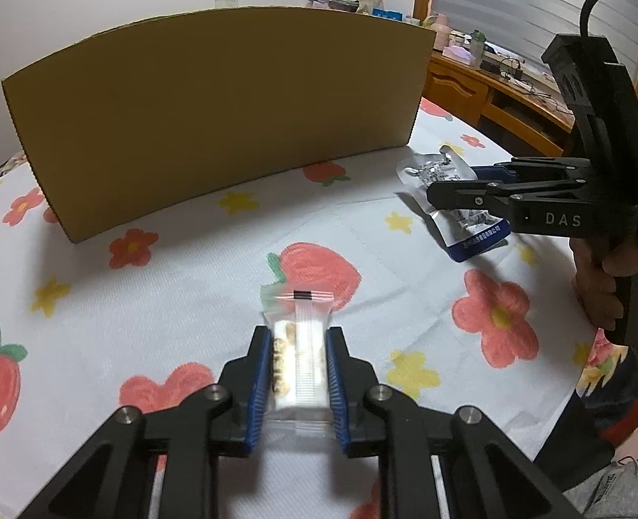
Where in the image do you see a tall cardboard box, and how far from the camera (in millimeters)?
(217, 119), 153 millimeters

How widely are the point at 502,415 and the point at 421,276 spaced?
0.091 metres

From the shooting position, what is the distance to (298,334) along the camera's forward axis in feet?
0.381

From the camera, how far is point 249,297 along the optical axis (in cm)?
14.2

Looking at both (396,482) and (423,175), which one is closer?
(396,482)

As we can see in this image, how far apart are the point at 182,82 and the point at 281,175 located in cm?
10.4

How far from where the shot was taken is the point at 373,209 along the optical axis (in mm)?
197

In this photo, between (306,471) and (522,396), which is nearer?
(306,471)

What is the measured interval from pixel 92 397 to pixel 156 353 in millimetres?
41

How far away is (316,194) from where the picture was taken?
0.659 ft

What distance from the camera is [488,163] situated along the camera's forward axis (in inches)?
11.15

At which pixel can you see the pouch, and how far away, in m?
(472, 230), 0.183 m

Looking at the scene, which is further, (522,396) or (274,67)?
(274,67)

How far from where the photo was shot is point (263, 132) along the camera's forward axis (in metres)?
0.178

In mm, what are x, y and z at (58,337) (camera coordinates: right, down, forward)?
(-136, 41, 107)

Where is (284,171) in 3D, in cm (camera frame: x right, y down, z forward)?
(-2.6, -6.7, 21.6)

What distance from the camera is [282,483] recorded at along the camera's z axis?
0.286ft

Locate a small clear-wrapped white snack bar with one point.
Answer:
[299,350]

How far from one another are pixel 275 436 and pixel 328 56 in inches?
8.20

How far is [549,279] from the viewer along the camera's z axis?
175 mm
